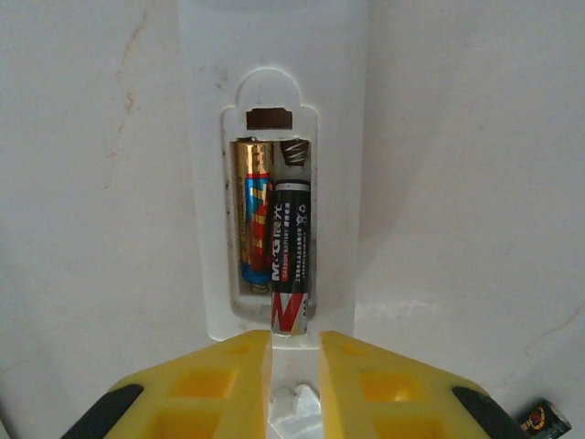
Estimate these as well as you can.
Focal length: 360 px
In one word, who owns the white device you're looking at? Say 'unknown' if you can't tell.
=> Unknown
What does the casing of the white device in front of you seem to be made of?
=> It seems to be made of plastic.
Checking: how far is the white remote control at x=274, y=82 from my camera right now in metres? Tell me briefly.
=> Around 0.088 meters.
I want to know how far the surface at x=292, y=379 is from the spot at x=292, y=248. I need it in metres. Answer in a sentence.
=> It comes to 0.070 meters.
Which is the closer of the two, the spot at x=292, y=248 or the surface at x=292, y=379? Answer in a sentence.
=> The spot at x=292, y=248 is nearer.
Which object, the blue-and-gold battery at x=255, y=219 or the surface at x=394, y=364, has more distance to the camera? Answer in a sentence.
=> The blue-and-gold battery at x=255, y=219 is deeper.
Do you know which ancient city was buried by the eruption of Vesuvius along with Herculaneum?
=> Pompeii
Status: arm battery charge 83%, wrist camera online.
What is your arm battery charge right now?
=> My arm battery charge is 83%.
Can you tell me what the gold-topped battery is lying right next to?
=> A mostly black battery
